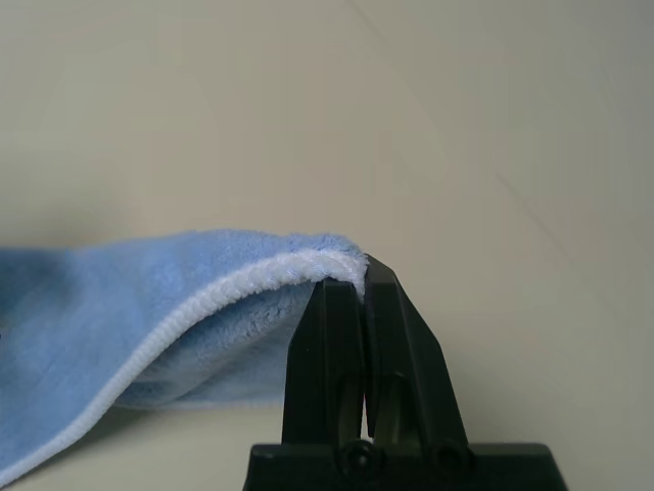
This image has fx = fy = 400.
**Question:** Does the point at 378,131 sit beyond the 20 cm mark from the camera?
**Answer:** Yes.

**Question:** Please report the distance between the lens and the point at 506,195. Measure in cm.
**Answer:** 27.6

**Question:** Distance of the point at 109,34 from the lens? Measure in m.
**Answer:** 0.309

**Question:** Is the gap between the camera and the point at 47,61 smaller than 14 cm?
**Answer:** No.

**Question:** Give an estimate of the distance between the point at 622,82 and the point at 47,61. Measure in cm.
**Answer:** 45.1

